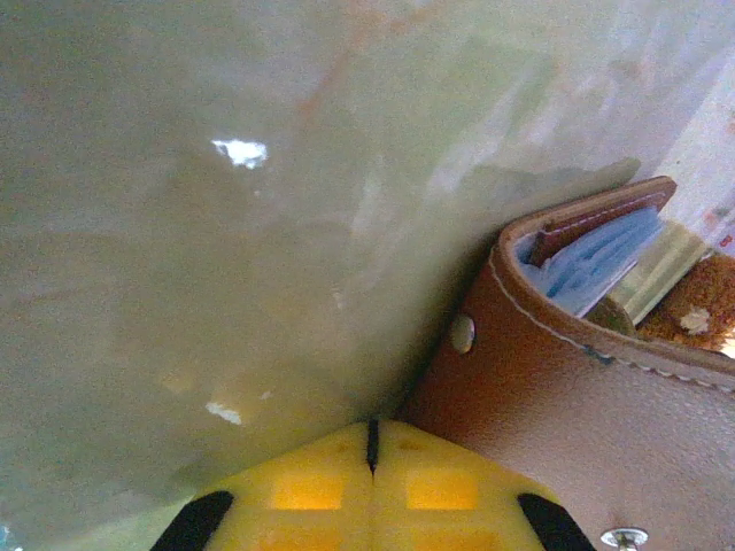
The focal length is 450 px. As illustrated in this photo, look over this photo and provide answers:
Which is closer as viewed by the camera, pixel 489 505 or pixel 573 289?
pixel 489 505

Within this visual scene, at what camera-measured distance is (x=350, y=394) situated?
7.7 cm

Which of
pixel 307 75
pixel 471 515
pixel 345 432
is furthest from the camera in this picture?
pixel 345 432

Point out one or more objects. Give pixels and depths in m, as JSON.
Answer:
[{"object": "card holder", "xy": [539, 390], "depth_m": 0.067}]

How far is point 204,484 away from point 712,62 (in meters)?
0.12

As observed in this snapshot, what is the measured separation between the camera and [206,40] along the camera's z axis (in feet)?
0.08

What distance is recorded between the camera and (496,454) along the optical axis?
78mm

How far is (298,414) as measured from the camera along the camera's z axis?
6.8 centimetres

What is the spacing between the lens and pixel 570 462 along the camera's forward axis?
2.89 inches

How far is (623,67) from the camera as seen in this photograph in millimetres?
62

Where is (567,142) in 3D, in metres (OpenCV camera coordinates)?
(0.030, -0.020, 0.066)

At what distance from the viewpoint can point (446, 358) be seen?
3.17 inches

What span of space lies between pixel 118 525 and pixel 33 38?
2.23 inches

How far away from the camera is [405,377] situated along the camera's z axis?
91 mm

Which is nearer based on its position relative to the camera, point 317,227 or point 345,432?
point 317,227

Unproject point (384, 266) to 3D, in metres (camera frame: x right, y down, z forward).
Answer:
(0.002, -0.001, 0.055)

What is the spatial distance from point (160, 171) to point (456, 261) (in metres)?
0.05
